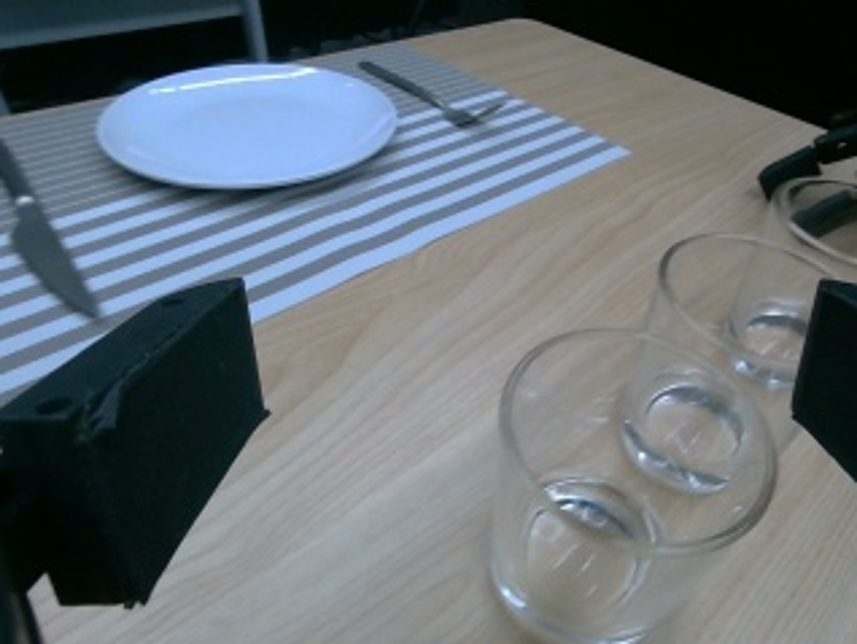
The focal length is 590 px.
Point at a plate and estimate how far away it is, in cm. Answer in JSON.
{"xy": [251, 125], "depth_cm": 43.9}
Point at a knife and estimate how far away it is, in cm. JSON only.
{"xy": [33, 238], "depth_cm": 32.3}
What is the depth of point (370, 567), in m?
0.21
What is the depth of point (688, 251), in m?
0.23
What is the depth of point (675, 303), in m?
0.20
